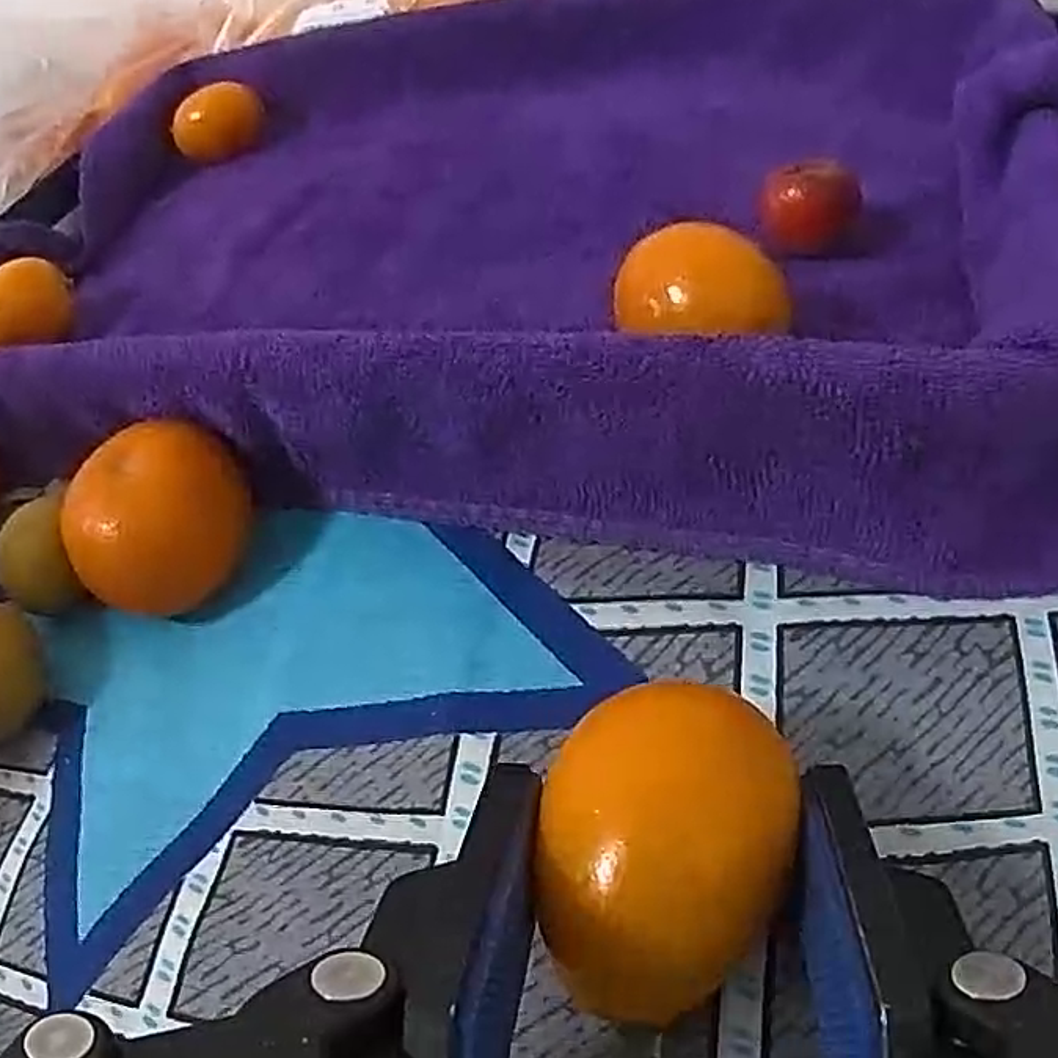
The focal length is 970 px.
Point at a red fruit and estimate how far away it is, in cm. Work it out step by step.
Location: (807, 203)
Edge pixels: (758, 212), (860, 205)
Size in pixels = sqrt((860 - 758)**2 + (212 - 205)**2) = 102 px
Actual size ~ 2.2 cm
Distance from the camera = focal length * actual size / size in pixels = 970 * 2.2 / 102 = 20.9 cm
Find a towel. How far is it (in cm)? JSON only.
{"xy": [567, 295], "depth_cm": 21.2}
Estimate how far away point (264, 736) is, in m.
0.15
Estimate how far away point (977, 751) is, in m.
0.13
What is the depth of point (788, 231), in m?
0.20
